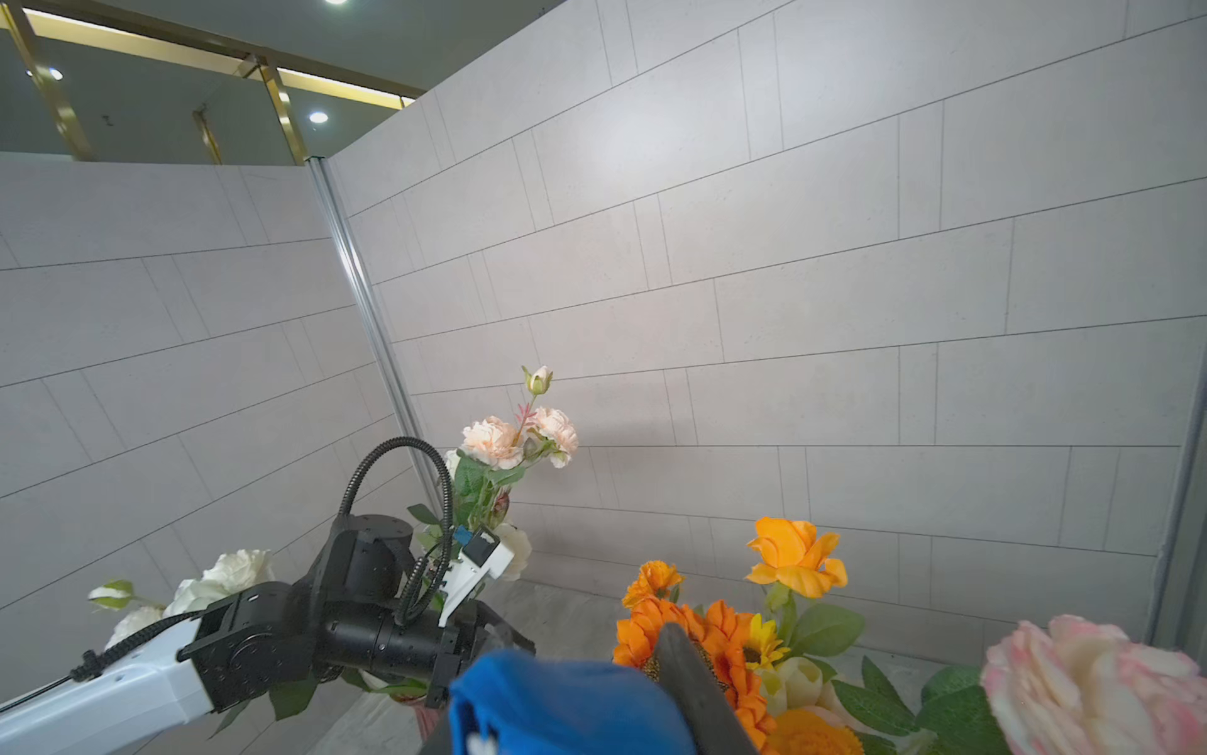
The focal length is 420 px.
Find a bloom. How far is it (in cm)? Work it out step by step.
Pixel: (492, 444)
Opposite edges: (466, 428), (522, 456)
Apparent span = √((522 - 466)² + (456 - 428)²) = 63 px
Physical span ≈ 7.2 cm
Distance from the camera = focal length × physical span / apparent span = 420 × 7.2 / 63 = 48.0 cm
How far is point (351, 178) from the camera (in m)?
0.851
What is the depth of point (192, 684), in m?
0.302
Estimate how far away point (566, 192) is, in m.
0.645
